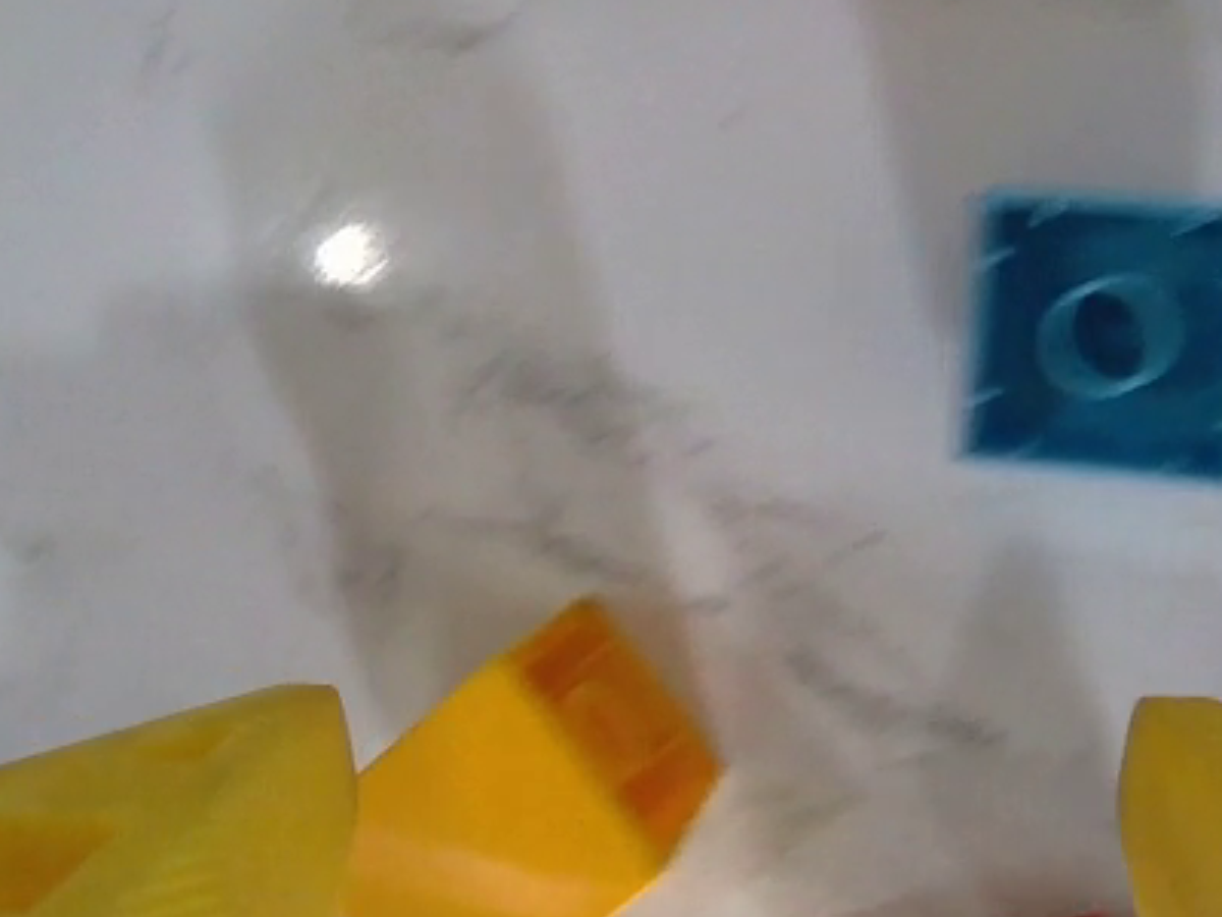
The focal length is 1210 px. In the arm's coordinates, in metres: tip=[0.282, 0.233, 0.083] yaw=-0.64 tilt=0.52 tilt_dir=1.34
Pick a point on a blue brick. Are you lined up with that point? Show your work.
Blue brick: pixel (1113, 337)
Where the gripper would land: (856, 580)
Offset right in the image ≈ 0.033 m
Offset up in the image ≈ 0.033 m
Image right, in the arm's axes = (cos(yaw), sin(yaw)) = (cos(-0.64), sin(-0.64)) = (0.802, -0.597)
Image up, in the arm's axes = (-sin(yaw), cos(yaw)) = (0.597, 0.802)
Move = offset right × image right + offset up × image up = 0.033 × (0.802, -0.597) + 0.033 × (0.597, 0.802) = (0.046, 0.007) m
New position = tip + move = (0.282, 0.233) + (0.046, 0.007) = (0.328, 0.240) m
Length of the move = √(0.046² + 0.007²) = 0.047 m
Lined up (within 0.02 m)? 0.047 ≥ 0.02, so no
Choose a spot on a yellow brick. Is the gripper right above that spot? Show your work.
Yellow brick: pixel (520, 805)
Where the gripper would land: (856, 580)
Offset right in the image ≈ -0.035 m
Offset up in the image ≈ -0.022 m
Image right, in the arm's axes = (cos(yaw), sin(yaw)) = (cos(-0.64), sin(-0.64)) = (0.802, -0.597)
Image up, in the arm's axes = (-sin(yaw), cos(yaw)) = (0.597, 0.802)
Move = offset right × image right + offset up × image up = -0.035 × (0.802, -0.597) + (-0.022) × (0.597, 0.802) = (-0.041, 0.003) m
New position = tip + move = (0.282, 0.233) + (-0.041, 0.003) = (0.241, 0.236) m
Length of the move = √((-0.041)² + 0.003²) = 0.041 m
Lined up (within 0.02 m)? 0.041 ≥ 0.02, so no
